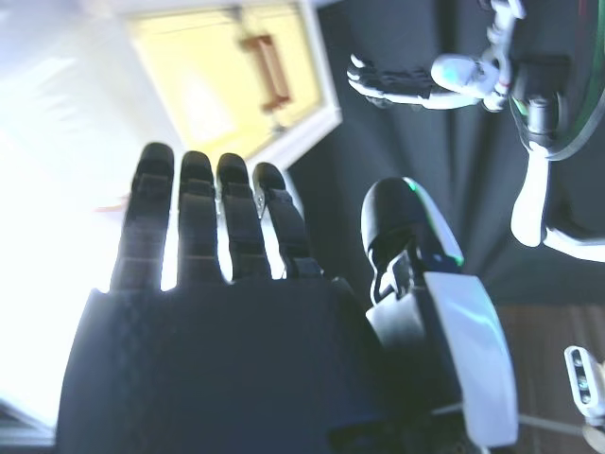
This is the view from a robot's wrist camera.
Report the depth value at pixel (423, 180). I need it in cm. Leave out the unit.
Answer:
77.8
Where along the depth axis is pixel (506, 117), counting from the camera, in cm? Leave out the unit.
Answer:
64.3
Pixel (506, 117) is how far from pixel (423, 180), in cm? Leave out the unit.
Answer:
22.4
